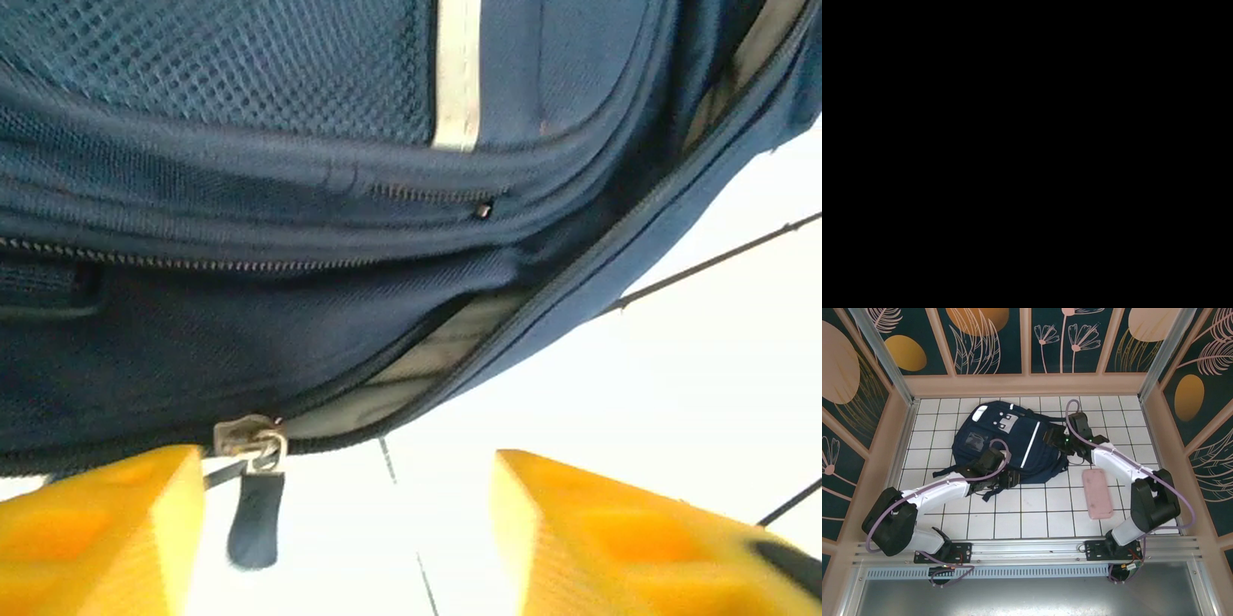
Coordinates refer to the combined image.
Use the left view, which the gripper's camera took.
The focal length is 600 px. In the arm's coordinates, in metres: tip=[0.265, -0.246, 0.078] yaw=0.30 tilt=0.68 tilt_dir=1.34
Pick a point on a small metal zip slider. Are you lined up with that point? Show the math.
Small metal zip slider: pixel (254, 440)
Spot straight below the gripper: (287, 440)
Gap right in the image ≈ -0.007 m
Gap up in the image ≈ 0.001 m
Image right, in the arm's axes = (cos(yaw), sin(yaw)) = (cos(0.30), sin(0.30)) = (0.955, 0.296)
Image up, in the arm's axes = (-sin(yaw), cos(yaw)) = (-0.296, 0.955)
Move = gap right × image right + gap up × image up = -0.007 × (0.955, 0.296) + 0.001 × (-0.296, 0.955) = (-0.007, -0.001) m
Goal = tip + move = (0.265, -0.246) + (-0.007, -0.001) = (0.258, -0.247) m
Length of the move = √((-0.007)² + (-0.001)²) = 0.007 m
Lined up (within 0.02 m)? 0.007 < 0.02, so yes
